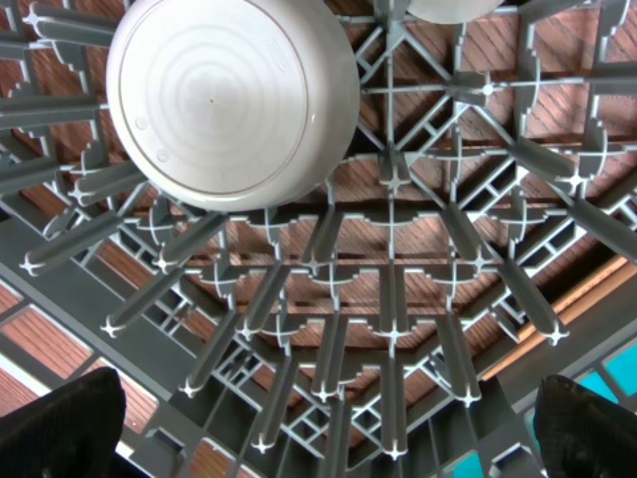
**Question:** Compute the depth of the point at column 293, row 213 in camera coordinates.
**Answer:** 27.3 cm

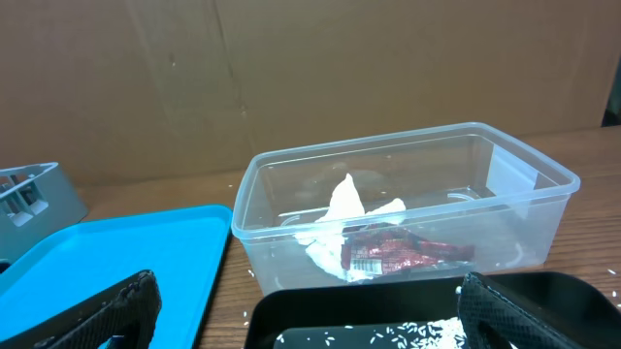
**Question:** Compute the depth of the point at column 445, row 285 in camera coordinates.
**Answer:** 26.6 cm

